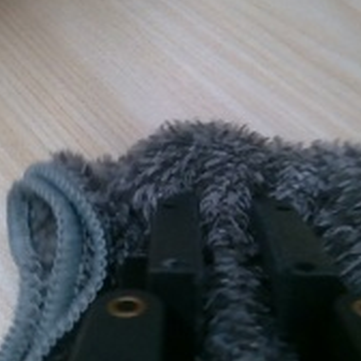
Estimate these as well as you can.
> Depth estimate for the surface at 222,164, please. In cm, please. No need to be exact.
Around 10 centimeters
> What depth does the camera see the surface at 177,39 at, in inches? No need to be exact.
Around 6 inches
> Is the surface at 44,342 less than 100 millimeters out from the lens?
Yes
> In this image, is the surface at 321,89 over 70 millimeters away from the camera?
Yes
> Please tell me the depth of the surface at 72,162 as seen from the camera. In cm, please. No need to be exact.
Around 10 centimeters
